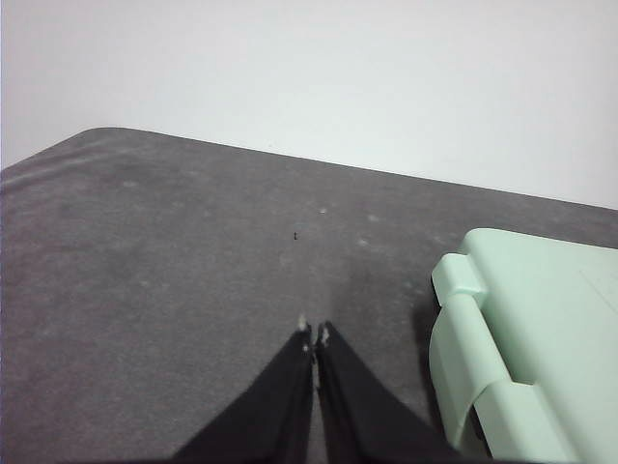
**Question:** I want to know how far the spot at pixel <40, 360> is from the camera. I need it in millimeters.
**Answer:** 278 mm.

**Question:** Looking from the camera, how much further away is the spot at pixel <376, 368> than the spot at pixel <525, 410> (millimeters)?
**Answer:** Just about 119 mm.

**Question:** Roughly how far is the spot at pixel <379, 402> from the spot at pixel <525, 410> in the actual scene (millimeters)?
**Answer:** 151 mm

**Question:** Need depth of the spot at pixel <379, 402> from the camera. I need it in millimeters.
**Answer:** The camera is 80 mm from the spot at pixel <379, 402>.

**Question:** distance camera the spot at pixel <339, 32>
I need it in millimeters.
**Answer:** About 629 mm.

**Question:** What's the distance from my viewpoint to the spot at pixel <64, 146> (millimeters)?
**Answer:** Depth: 605 mm.

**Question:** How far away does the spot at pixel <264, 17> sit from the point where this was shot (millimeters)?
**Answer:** The camera is 626 mm from the spot at pixel <264, 17>.

